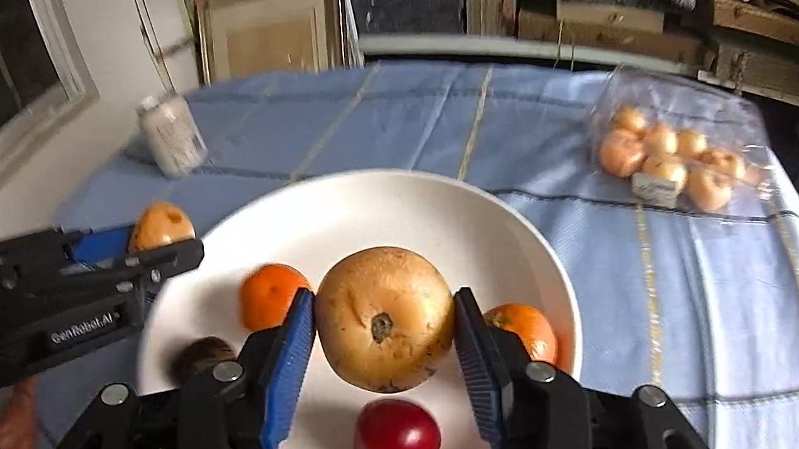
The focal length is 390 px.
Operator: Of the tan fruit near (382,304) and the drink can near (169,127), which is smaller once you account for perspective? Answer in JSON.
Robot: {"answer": "tan fruit"}
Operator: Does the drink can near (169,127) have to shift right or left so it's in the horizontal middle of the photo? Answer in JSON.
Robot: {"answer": "right"}
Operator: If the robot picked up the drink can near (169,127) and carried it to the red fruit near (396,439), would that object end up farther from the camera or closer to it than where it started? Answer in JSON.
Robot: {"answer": "closer"}
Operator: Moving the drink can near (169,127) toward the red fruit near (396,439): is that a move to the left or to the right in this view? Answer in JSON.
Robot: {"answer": "right"}
